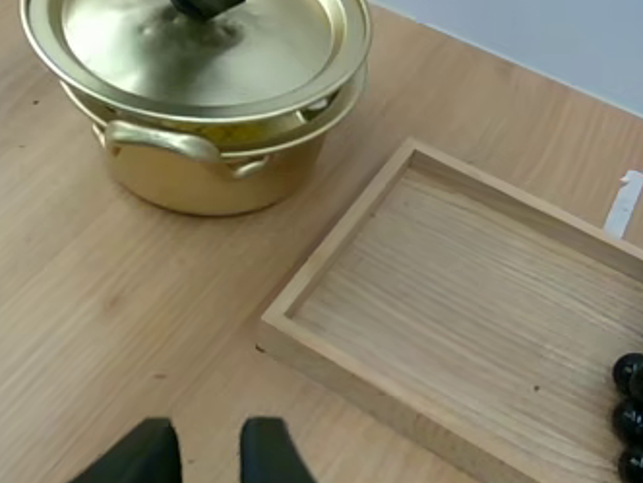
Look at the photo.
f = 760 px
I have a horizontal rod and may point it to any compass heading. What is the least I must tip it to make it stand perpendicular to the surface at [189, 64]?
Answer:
82 degrees
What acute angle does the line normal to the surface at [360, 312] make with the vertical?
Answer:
0 degrees
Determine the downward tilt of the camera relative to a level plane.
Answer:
50 degrees
